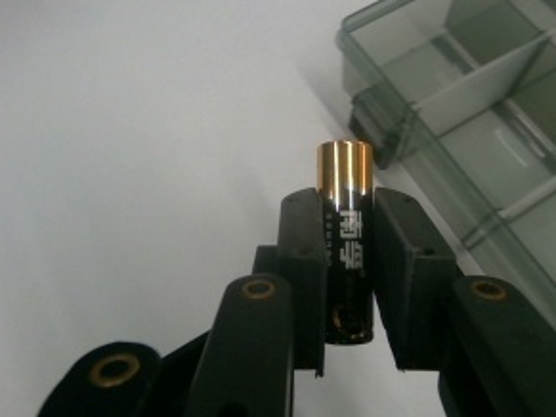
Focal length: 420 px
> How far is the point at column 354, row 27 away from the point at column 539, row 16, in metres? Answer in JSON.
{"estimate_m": 0.112}
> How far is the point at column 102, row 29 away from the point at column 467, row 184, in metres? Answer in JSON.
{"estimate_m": 0.207}
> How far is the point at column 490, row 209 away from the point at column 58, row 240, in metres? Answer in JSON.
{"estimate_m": 0.178}
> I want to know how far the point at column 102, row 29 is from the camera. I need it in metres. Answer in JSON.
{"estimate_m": 0.232}
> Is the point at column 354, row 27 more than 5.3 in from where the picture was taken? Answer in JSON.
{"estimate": true}
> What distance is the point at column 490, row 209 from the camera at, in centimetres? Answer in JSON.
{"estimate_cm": 13.1}
